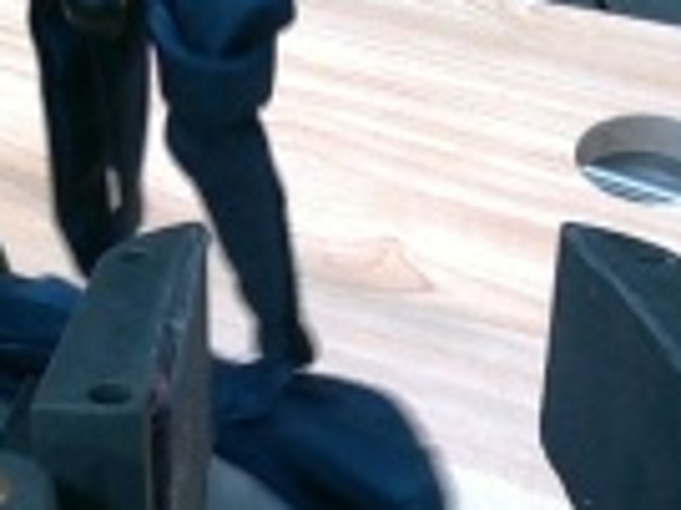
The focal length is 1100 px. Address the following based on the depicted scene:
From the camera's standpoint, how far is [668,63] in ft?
1.41

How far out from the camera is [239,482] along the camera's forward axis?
0.975 feet

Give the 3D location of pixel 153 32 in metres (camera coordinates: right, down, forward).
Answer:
(-0.026, -0.031, 0.154)

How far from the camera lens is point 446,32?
0.46 metres

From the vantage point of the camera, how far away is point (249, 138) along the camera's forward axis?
16.1cm

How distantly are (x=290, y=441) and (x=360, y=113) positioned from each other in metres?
0.22

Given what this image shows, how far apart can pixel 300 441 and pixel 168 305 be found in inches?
5.24

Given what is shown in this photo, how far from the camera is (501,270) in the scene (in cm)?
35.5

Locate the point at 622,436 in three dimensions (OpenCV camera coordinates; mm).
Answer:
(23, 15, 90)

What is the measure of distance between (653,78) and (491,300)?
13.3 cm

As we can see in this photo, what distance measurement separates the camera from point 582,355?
0.10 m

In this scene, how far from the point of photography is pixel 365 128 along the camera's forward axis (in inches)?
16.25

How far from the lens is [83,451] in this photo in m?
0.07

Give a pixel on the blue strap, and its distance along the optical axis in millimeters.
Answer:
(199, 98), 152 millimeters

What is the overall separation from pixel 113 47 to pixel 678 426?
108 millimetres
